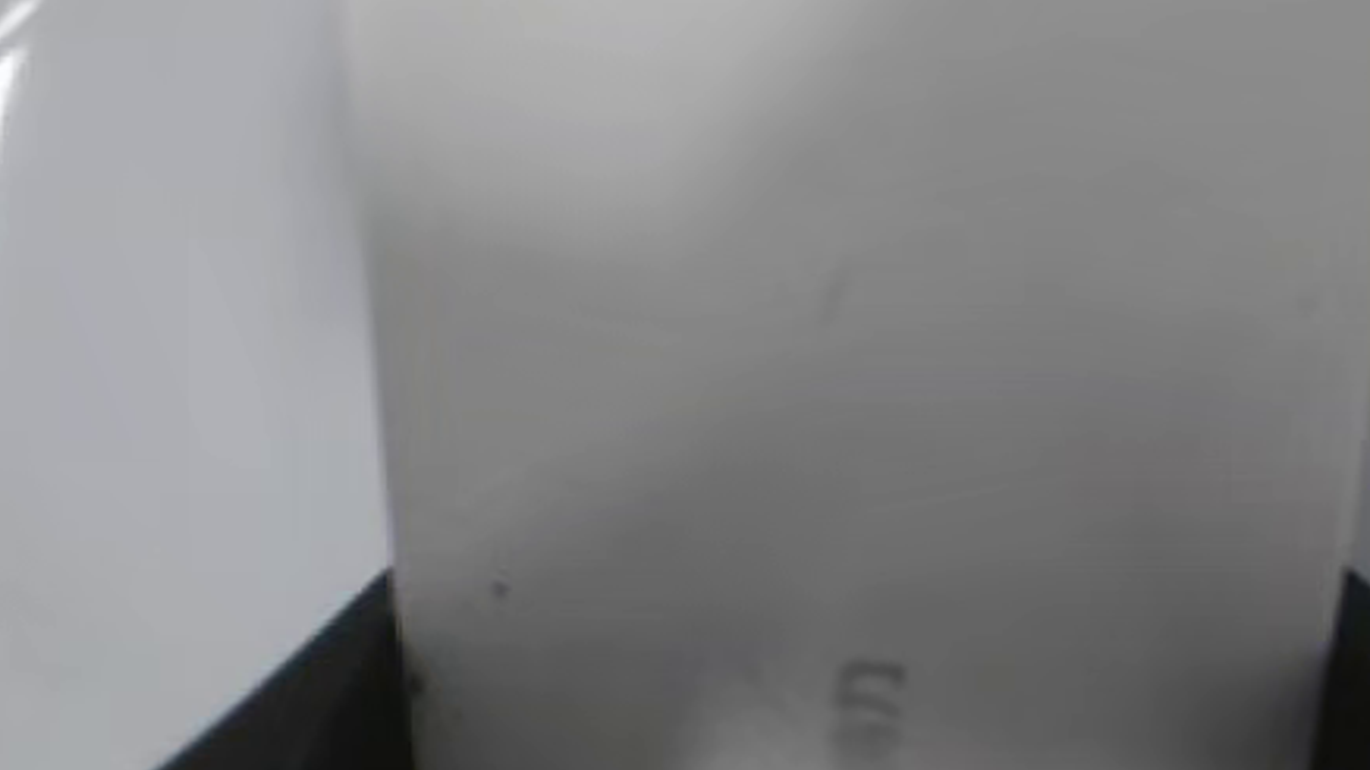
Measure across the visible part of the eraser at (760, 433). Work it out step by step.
Real size ≈ 6.2 cm
Edge pixels: (384, 433), (1365, 433)
Size in pixels = 1365 - 384 = 981 px
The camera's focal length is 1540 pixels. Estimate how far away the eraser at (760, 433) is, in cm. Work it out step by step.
Depth = focal length × real size / size in pixels = 1540 × 6.2 / 981 = 9.7 cm
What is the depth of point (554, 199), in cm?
9.3
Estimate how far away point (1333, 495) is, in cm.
9.8
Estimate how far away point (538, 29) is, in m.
0.090
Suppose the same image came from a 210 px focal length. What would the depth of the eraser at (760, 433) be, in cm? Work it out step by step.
Depth = focal length × real size / size in pixels = 210 × 6.2 / 981 = 1.3 cm
